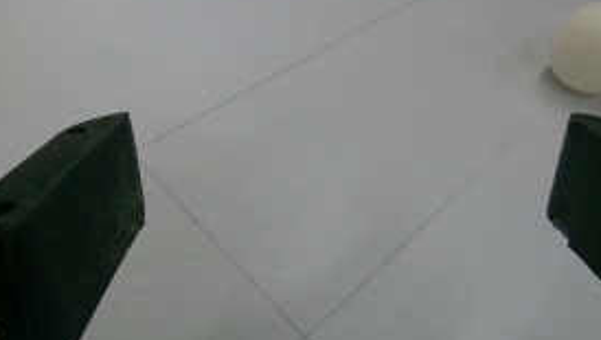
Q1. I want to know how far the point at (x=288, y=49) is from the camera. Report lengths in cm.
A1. 22.0 centimeters

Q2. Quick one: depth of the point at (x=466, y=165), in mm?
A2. 186 millimeters

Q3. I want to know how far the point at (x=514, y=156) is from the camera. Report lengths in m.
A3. 0.192 meters

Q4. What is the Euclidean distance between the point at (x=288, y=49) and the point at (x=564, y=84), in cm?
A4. 13.0 centimeters

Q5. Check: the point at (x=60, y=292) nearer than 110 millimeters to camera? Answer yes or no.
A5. yes

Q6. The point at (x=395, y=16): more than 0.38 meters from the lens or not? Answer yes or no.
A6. no

